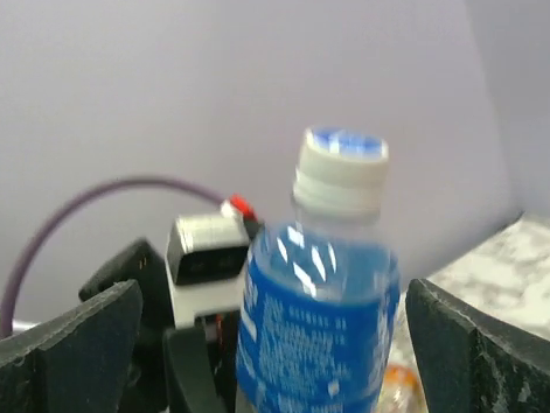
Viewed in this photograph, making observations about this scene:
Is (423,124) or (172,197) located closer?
(172,197)

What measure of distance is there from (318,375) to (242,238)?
118 millimetres

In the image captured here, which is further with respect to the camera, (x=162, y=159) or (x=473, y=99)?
(x=473, y=99)

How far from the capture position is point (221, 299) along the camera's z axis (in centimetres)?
27.4

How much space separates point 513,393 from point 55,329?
95 millimetres

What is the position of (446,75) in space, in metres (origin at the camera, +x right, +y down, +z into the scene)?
(0.310, -0.236, 0.826)

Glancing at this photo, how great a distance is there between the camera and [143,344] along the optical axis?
321 mm

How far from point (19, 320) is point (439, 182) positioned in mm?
764

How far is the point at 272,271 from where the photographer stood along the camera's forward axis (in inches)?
5.72

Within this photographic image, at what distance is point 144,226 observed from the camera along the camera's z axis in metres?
0.724

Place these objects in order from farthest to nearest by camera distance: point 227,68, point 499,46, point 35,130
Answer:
point 499,46 > point 227,68 > point 35,130

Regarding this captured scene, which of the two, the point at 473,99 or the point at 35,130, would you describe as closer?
the point at 35,130

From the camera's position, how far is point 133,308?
14.2 centimetres

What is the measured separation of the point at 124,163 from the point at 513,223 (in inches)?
30.71

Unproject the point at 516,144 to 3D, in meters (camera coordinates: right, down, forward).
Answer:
(0.466, -0.120, 0.869)

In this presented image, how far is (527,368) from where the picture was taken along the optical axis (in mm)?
72

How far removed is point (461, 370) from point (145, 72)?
658 millimetres

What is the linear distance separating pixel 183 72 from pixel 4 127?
256mm

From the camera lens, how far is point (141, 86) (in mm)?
674

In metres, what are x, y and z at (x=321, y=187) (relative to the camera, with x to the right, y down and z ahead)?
(0.015, -0.006, 0.145)

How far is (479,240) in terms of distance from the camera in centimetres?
95.0

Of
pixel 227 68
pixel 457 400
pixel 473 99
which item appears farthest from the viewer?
pixel 473 99

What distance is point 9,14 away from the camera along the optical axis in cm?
60.2
